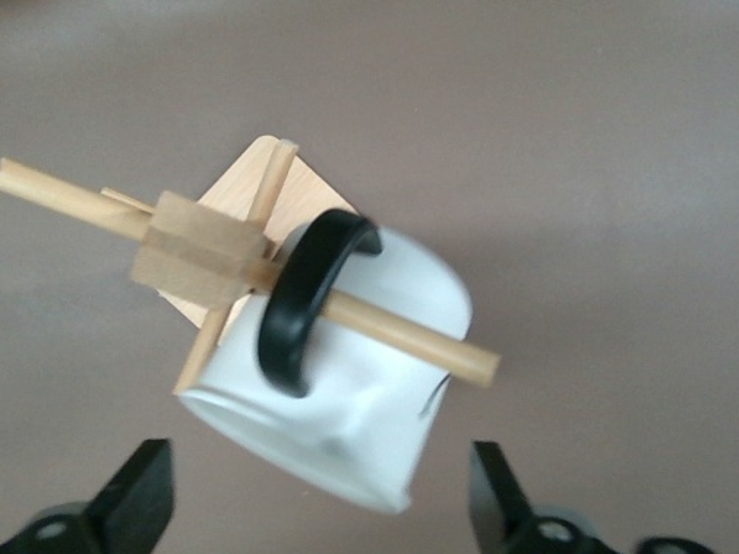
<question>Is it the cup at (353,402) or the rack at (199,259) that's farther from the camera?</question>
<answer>the cup</answer>
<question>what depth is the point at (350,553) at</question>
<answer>0.493 m</answer>
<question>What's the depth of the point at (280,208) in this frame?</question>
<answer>0.476 m</answer>
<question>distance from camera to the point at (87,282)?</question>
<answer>0.471 m</answer>
